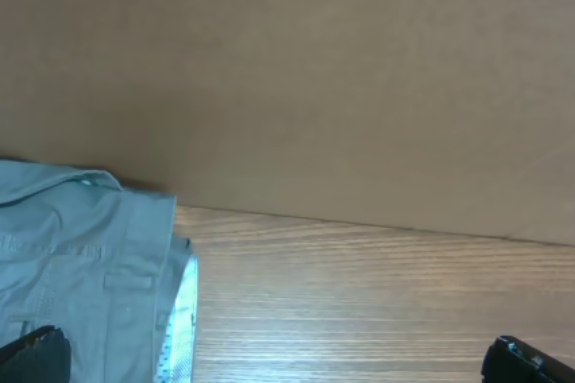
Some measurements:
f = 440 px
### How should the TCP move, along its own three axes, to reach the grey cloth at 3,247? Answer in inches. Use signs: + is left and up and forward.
9, -5, 9

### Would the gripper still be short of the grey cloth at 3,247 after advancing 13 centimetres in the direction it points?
yes

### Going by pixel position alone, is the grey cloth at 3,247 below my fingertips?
no

